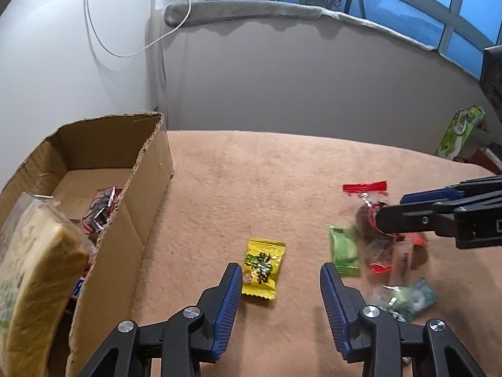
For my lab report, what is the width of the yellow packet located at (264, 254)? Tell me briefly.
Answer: It's about 2.4 cm across.
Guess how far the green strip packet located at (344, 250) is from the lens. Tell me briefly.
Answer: The green strip packet located at (344, 250) sits about 17.2 cm away.
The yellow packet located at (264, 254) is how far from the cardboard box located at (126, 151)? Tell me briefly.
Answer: Roughly 17.5 cm in a straight line.
